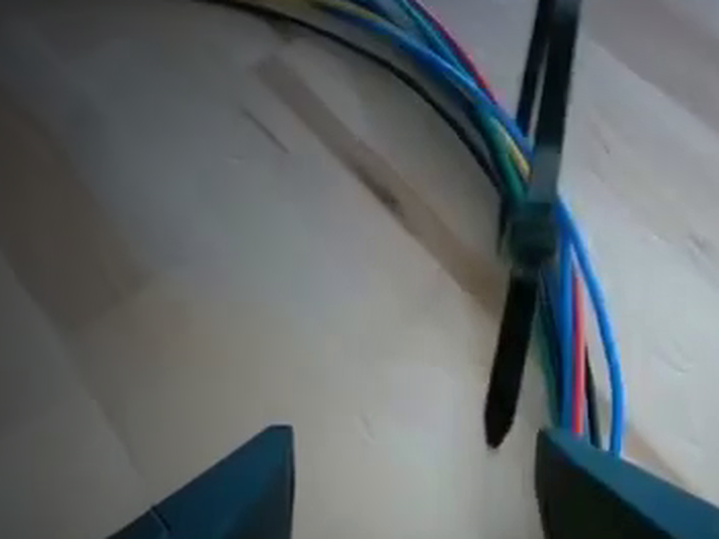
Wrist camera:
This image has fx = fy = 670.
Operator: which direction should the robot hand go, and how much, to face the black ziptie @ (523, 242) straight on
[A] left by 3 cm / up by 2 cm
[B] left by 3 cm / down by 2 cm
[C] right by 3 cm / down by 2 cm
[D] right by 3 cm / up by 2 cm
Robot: [D]
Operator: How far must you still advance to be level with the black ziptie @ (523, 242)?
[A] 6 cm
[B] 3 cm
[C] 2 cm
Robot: [A]
